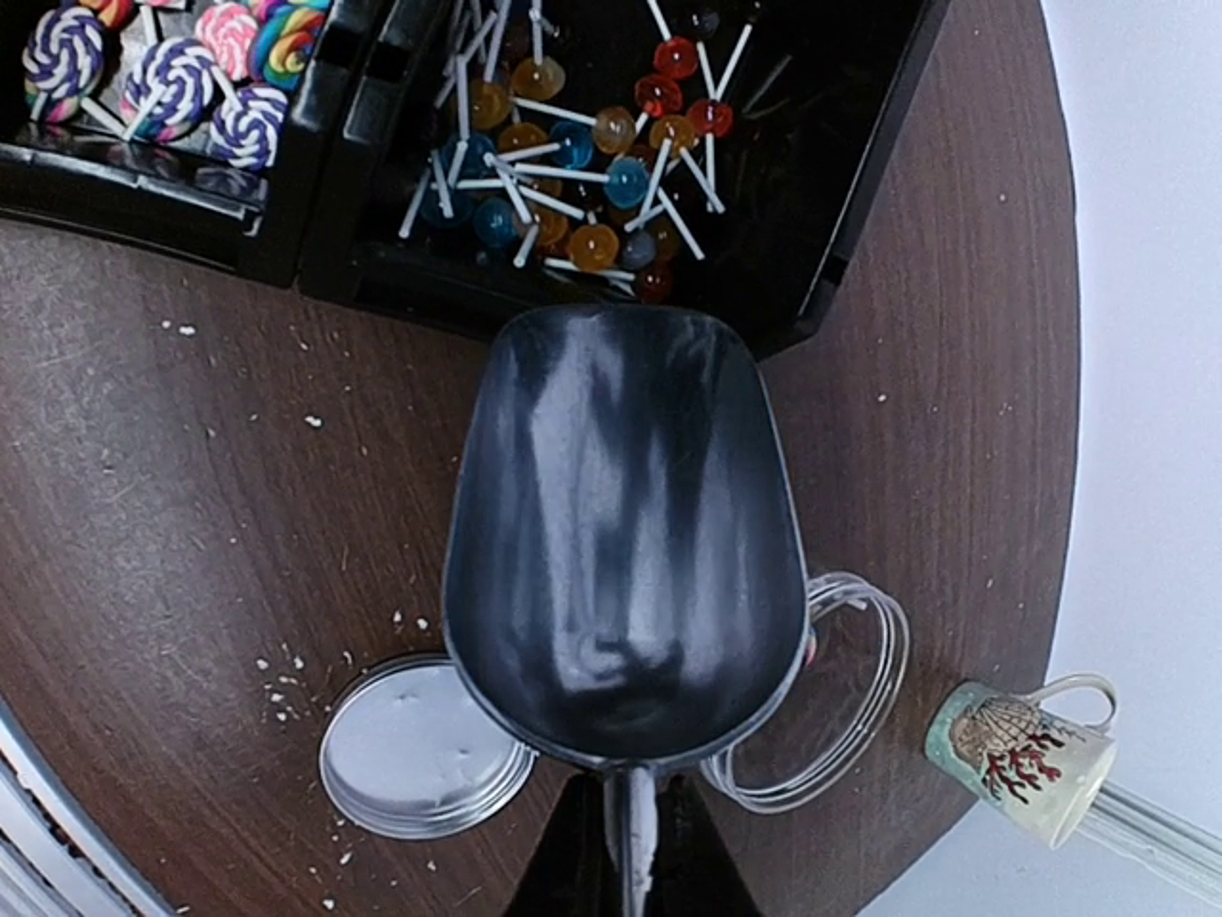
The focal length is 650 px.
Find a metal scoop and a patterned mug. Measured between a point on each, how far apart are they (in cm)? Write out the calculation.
Metal scoop: at (625, 577), depth ≈ 10.2 cm
Patterned mug: at (1037, 765), depth ≈ 35.5 cm
Offset in the image plane ≈ 35.5 cm
Depth offset = 35.5 - 10.2 = 25.3 cm
Total distance = √(offset in the image plane² + depth offset²) = √(35.5² + 25.3²) = 43.6 cm
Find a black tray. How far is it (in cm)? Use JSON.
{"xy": [804, 167], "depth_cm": 16.0}
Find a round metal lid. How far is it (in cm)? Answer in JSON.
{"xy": [417, 765], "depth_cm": 23.2}
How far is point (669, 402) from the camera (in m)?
0.12
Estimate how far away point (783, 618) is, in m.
0.10
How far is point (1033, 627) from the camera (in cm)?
51.7
